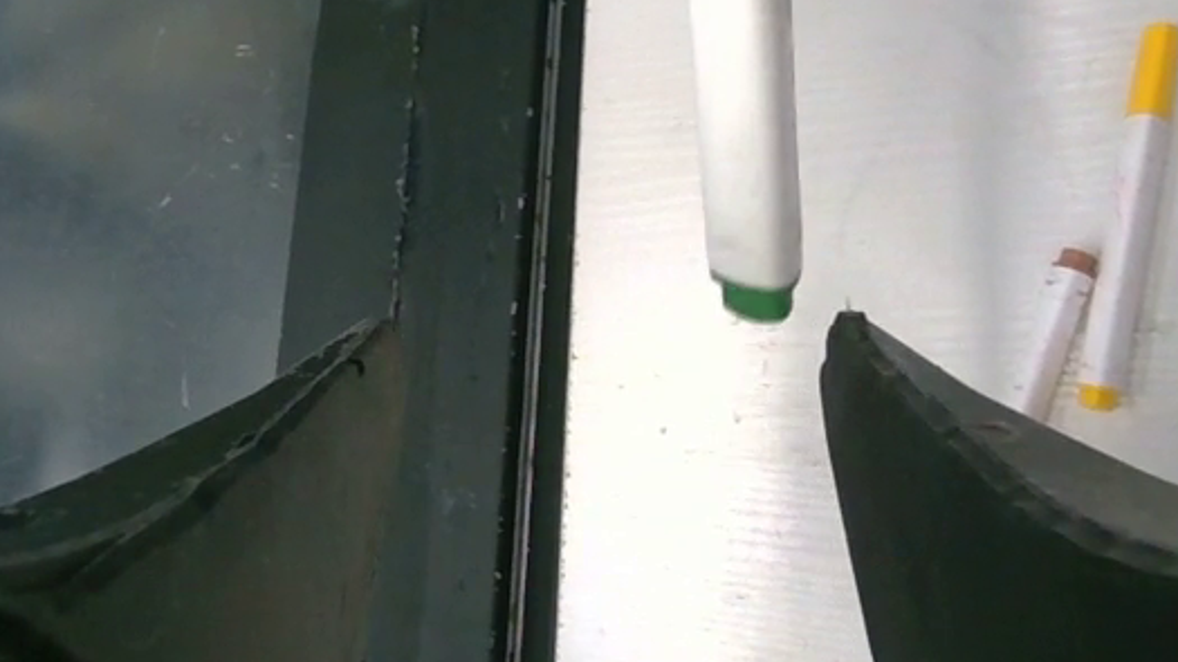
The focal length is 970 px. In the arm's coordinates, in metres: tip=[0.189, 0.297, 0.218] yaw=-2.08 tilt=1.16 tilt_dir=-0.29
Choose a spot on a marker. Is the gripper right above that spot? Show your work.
Marker: pixel (1156, 63)
Going straight down, the gripper lands at: (884, 399)
Gap right in the picture ≈ 0.092 m
Gap up in the picture ≈ 0.100 m
Picture right, in the arm's axes = (cos(yaw), sin(yaw)) = (cos(-2.08), sin(-2.08)) = (-0.487, -0.873)
Picture up, in the arm's axes = (-sin(yaw), cos(yaw)) = (0.873, -0.487)
Move = gap right × picture right + gap up × picture up = 0.092 × (-0.487, -0.873) + 0.100 × (0.873, -0.487) = (0.042, -0.129) m
Goal = tip + move = (0.189, 0.297) + (0.042, -0.129) = (0.231, 0.168) m
Distance to move = √(0.042² + (-0.129)²) = 0.136 m
Lined up (within 0.02 m)? 0.136 ≥ 0.02, so no
